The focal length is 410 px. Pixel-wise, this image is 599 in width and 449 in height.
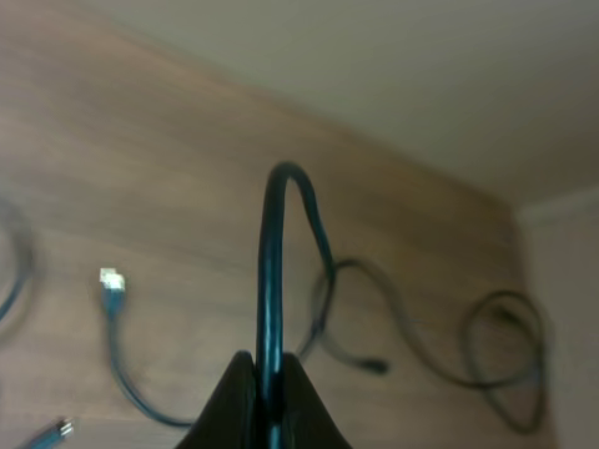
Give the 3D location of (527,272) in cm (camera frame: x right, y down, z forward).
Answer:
(38.8, 8.2, 72.4)

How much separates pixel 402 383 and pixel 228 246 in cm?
26.7

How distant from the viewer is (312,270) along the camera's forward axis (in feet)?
1.54

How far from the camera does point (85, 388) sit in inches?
12.14

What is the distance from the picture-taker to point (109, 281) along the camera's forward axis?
343mm

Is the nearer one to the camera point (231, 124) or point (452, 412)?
point (231, 124)

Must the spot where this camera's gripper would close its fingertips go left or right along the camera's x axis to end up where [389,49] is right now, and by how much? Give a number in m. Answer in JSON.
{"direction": "right", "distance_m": 0.105}

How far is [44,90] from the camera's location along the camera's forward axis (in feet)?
1.18

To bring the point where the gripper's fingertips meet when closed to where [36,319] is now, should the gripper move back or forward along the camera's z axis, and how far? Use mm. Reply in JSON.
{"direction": "forward", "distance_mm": 209}

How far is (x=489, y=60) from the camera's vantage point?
0.46 m

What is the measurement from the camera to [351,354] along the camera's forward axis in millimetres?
464

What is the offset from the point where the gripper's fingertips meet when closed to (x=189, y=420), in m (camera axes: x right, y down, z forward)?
(-0.089, 0.137, 0.251)

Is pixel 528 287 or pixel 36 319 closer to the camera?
pixel 36 319

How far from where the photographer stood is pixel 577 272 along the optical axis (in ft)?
2.17

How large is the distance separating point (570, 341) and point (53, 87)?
763 mm

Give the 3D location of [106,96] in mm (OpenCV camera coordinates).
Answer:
(-196, -130, 394)

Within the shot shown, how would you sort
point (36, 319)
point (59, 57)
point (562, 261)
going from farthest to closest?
point (562, 261) > point (59, 57) > point (36, 319)

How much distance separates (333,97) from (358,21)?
0.383 ft

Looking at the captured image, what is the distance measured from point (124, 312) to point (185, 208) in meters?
0.12

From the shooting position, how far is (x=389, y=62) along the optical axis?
0.46 metres

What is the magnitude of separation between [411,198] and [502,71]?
8.07 inches

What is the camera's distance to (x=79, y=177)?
0.35 meters

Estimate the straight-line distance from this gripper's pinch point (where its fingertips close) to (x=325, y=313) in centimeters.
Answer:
37.5

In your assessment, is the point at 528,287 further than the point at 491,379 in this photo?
Yes

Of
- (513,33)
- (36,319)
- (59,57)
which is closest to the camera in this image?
(36,319)

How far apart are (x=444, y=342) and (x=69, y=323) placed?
457 mm

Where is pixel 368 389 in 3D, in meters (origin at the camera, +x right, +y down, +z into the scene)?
(0.077, 0.186, 0.462)
